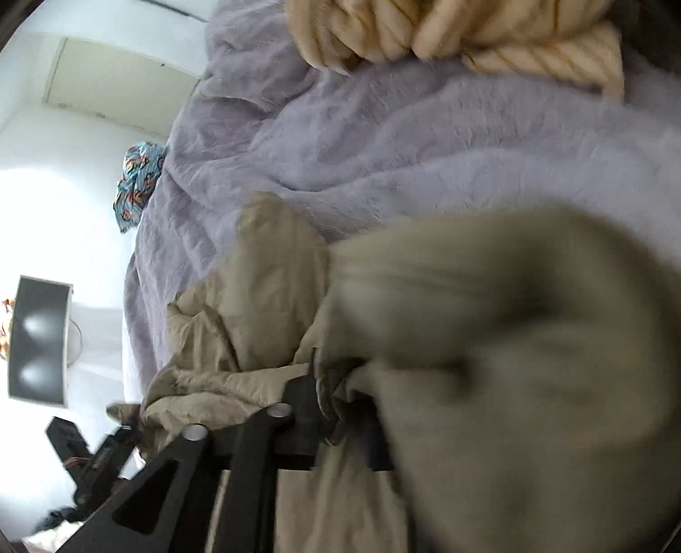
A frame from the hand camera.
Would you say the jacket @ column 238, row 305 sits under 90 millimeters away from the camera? no
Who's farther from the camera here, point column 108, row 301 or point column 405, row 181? point column 108, row 301
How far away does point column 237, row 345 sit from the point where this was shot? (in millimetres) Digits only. 190
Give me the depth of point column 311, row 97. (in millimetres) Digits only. 307
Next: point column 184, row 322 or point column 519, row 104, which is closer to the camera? point column 519, row 104
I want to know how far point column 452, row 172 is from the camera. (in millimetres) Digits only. 161
